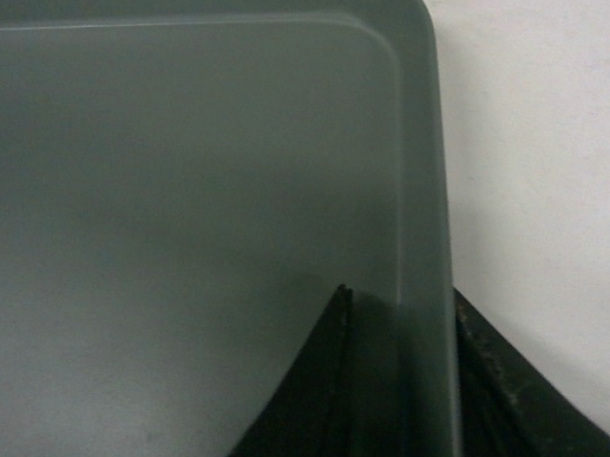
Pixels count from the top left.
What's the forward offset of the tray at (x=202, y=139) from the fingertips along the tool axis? approx. 36 mm
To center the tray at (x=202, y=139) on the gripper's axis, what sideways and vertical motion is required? left 47 mm, up 21 mm
